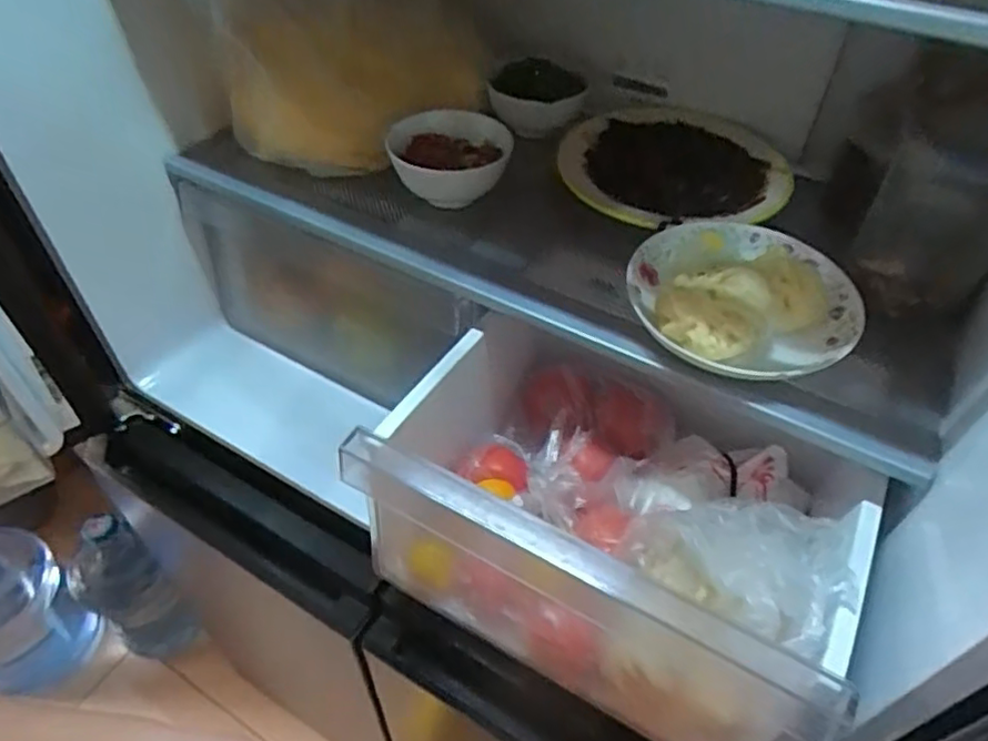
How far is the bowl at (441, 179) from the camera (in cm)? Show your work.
Opposite edges: (385, 145), (514, 145)
True size ≈ 11.9 cm
Size in the image = 514 - 385 = 129 px
Focal length ≈ 680 px
Distance = focal length * true size / size in the image = 680 * 11.9 / 129 = 62.7 cm
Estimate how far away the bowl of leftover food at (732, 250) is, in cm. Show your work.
Opposite edges: (625, 280), (865, 323)
True size ≈ 18.3 cm
Size in the image = sqrt((865 - 625)^2 + (323 - 280)^2) = 244 px
Distance = focal length * true size / size in the image = 680 * 18.3 / 244 = 51.0 cm
